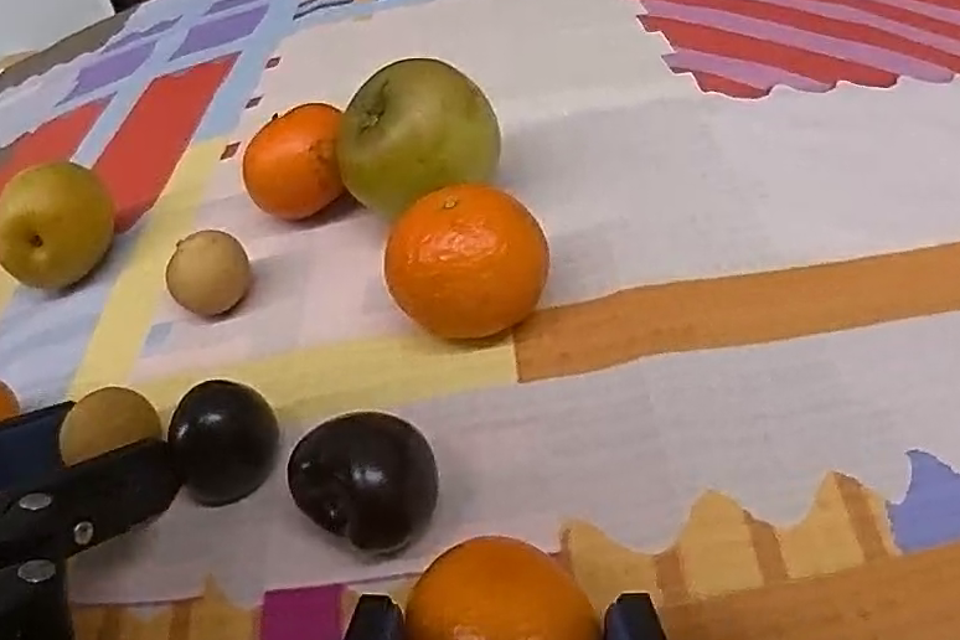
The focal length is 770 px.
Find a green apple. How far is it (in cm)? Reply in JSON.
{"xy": [418, 130], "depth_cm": 20.0}
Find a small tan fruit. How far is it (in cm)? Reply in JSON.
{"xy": [212, 266], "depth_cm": 20.9}
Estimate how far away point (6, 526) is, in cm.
11.8
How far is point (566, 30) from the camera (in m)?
0.32
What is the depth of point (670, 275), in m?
0.20
